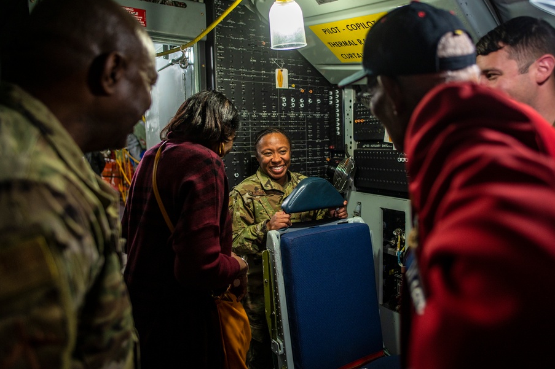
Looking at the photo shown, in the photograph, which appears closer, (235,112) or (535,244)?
(535,244)

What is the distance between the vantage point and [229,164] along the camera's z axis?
10.8 ft

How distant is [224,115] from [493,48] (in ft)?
4.62

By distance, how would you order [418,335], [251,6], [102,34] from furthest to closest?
1. [251,6]
2. [102,34]
3. [418,335]

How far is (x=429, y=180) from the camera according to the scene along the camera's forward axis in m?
0.64

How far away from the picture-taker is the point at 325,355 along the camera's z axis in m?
2.29

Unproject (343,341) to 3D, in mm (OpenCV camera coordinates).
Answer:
(387, 927, 2359)

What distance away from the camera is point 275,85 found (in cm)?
349

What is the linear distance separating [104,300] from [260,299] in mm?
2237

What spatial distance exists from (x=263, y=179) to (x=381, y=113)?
224cm

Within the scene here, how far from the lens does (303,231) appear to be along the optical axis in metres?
2.44

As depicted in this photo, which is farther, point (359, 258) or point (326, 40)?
point (326, 40)

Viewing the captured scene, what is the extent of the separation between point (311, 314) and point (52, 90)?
1.85 m

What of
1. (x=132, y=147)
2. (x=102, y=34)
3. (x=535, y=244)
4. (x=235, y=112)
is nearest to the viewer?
(x=535, y=244)

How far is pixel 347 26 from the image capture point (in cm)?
301

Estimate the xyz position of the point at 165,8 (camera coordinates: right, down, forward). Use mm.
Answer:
(-797, -1246, 2880)

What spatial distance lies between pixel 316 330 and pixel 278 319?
22 cm

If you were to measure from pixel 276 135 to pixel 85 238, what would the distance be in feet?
8.60

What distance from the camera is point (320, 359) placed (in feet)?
7.43

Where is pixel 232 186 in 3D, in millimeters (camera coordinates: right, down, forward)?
(-368, 20, 3310)

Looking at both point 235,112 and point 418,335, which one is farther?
point 235,112

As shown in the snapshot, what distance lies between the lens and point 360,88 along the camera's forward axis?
3585 millimetres

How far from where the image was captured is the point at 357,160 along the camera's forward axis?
11.8 feet
